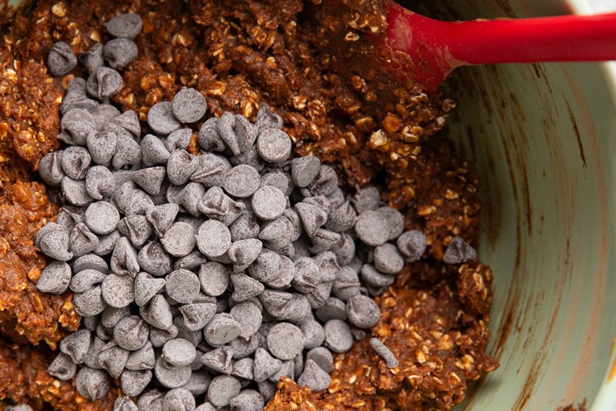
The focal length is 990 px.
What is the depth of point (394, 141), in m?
0.295
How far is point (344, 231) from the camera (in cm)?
30.2
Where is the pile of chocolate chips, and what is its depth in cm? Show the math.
Pixel: (203, 260)
Endpoints: (52, 49), (314, 389)
Size in pixels = √((314 - 52)² + (389 - 49)²) = 429 px
Physical size ≈ 12.5 cm
Depth = focal length × physical size / size in pixels = 990 × 12.5 / 429 = 28.8 cm
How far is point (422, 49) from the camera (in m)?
0.277
